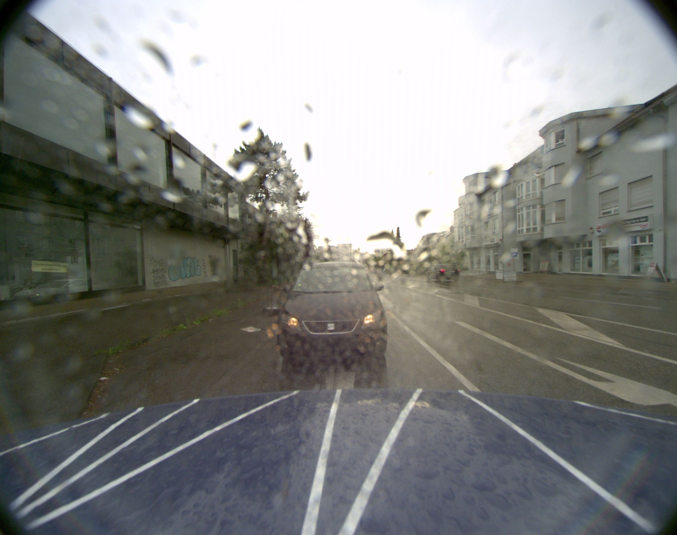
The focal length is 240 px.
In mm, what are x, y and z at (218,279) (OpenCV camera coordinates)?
(-8190, 661, 16031)

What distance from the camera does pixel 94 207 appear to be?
716cm

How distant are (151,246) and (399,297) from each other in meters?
11.9

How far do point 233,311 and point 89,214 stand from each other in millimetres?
5513

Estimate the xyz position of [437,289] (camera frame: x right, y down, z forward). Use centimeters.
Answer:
(645, 127, 1571)

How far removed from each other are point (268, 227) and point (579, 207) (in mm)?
23741

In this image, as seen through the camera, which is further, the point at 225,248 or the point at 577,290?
the point at 225,248

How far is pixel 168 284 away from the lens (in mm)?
11412

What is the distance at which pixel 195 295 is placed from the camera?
13.3m

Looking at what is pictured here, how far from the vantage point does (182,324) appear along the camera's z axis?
268 inches

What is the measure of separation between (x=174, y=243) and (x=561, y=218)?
2626 cm

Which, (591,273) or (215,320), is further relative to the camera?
(591,273)

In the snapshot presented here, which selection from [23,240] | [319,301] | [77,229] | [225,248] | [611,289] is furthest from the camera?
[225,248]

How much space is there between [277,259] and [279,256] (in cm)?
83

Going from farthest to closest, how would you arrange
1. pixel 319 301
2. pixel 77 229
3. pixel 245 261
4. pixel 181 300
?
pixel 245 261, pixel 181 300, pixel 77 229, pixel 319 301

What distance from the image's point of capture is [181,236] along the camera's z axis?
40.9ft

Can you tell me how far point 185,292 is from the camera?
41.4 feet

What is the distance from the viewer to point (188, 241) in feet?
42.7

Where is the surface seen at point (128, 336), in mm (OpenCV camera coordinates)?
(-4971, 1551, 5592)

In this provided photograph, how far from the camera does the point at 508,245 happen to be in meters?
23.3

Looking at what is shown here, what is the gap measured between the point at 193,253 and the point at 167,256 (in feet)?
6.68

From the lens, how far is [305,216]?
36.0m

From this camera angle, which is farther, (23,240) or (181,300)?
(181,300)
